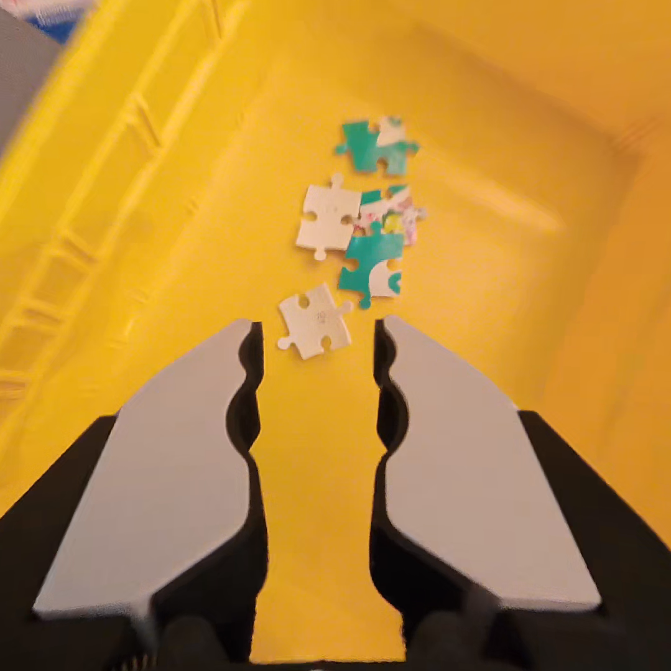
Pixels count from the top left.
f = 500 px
Q: how far away is the spot at (x=444, y=357) from the spot at (x=321, y=205)
Answer in millimetres.
A: 138 millimeters
Q: What's the z-distance of the spot at (x=143, y=86) from the camera in millimetres?
A: 153 millimeters
Q: Q: distance between the spot at (x=431, y=390) and the spot at (x=635, y=546) in millimetres?
A: 42 millimeters
Q: Estimate the camera's range to the spot at (x=635, y=546). Answer in millimetres.
A: 70 millimeters
Q: How far apart are the spot at (x=46, y=305) and the spot at (x=569, y=598) in real space, point to point in millimetres?
A: 156 millimeters
Q: what depth is the spot at (x=569, y=598) at
Answer in millimetres.
A: 63 millimeters
Q: Does the camera see the spot at (x=321, y=205) from a shorter distance than the spot at (x=46, y=305)? Yes or no?
A: No
